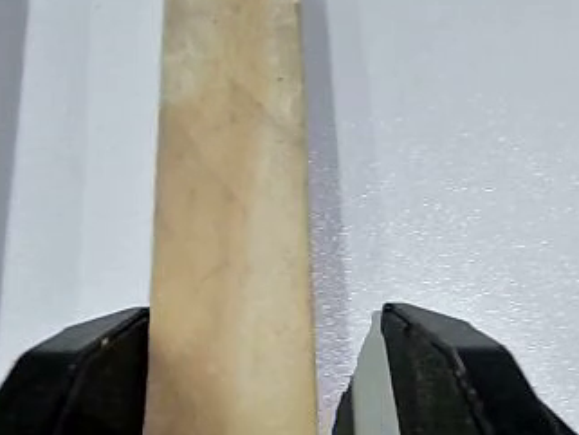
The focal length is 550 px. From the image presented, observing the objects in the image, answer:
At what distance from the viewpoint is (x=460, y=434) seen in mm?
64

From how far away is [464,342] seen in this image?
0.074m

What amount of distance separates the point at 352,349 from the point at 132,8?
0.099 m

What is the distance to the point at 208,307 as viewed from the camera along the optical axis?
9.1cm

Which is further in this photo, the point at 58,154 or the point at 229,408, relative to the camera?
the point at 58,154

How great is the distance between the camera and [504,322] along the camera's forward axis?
0.109m

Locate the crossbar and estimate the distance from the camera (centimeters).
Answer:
[235, 156], 10.4 centimeters

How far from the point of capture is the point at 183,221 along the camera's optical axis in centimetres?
9.9

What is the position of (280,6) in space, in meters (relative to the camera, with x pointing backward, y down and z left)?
(-0.118, -0.042, 0.002)

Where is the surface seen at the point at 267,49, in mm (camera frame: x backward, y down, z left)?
(-114, -33, 5)

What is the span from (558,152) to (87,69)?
108 mm

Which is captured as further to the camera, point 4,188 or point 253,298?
point 4,188

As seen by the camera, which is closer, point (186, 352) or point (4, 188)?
point (186, 352)

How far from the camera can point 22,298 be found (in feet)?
0.366

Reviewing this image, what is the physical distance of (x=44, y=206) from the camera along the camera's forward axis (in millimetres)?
120

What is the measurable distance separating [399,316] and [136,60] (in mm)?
89

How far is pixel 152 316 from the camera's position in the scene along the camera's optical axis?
0.090m

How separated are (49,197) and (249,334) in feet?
0.203
